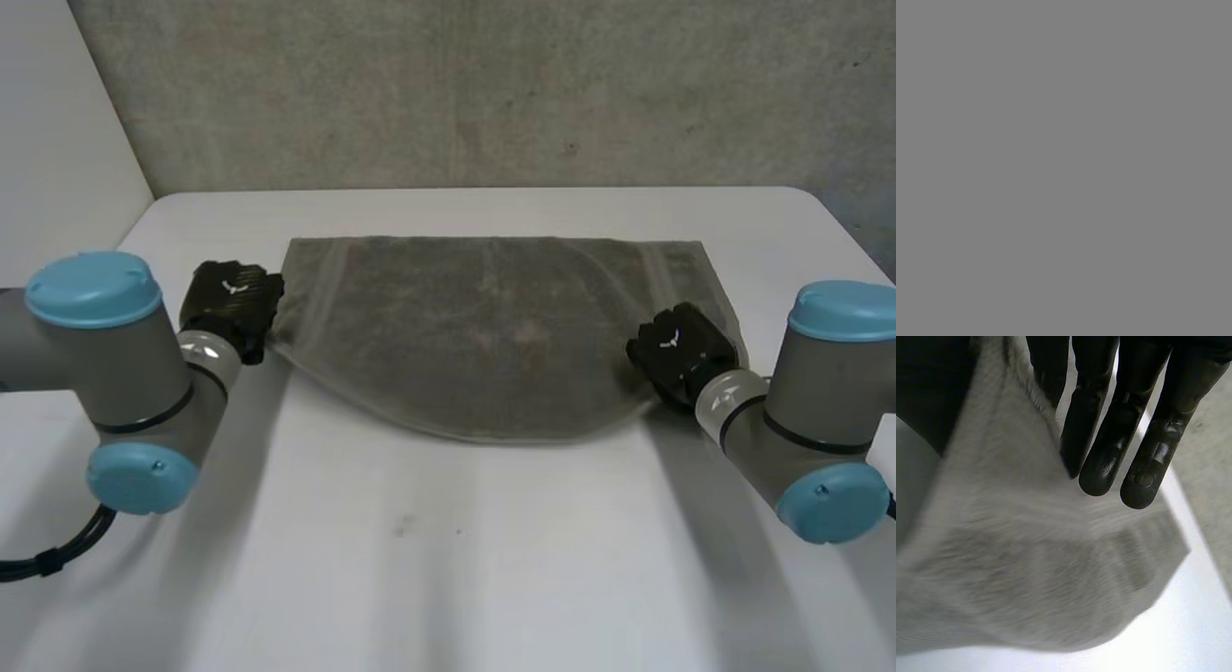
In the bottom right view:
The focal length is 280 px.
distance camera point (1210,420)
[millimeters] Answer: 528 mm
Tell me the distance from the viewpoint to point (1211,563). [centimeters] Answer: 55 cm
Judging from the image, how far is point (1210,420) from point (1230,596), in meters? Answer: 0.35 m
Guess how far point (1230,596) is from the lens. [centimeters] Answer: 56 cm
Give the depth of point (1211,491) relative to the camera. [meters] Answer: 0.55 m
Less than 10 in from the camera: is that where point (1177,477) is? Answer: no
